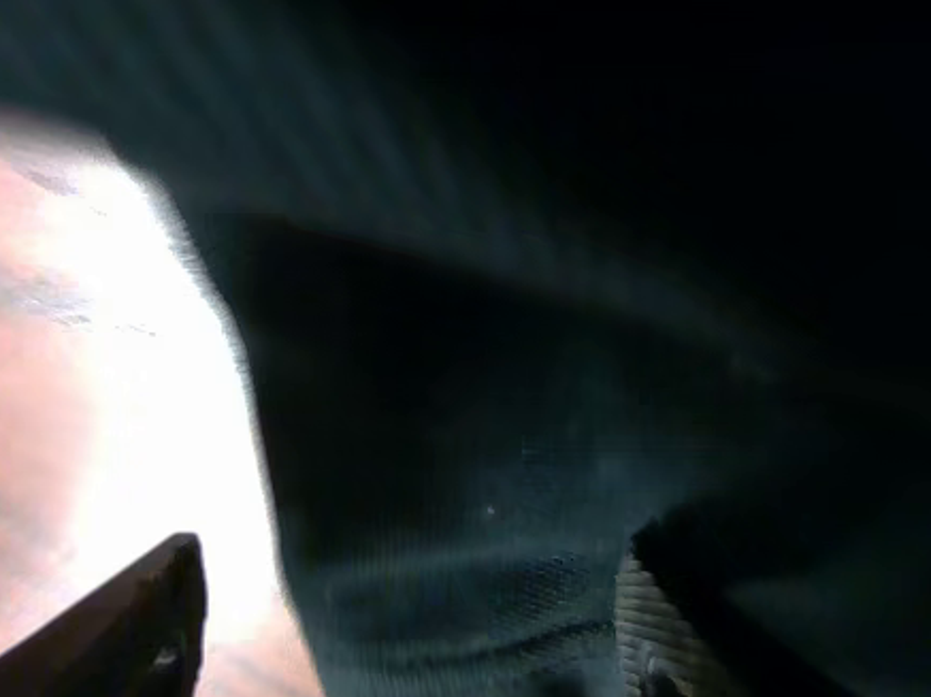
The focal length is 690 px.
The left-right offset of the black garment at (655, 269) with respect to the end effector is 1.1 inches right.
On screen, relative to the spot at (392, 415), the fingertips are lower.
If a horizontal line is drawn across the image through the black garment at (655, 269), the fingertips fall below it.
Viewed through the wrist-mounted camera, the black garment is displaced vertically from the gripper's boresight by 1.8 inches up.
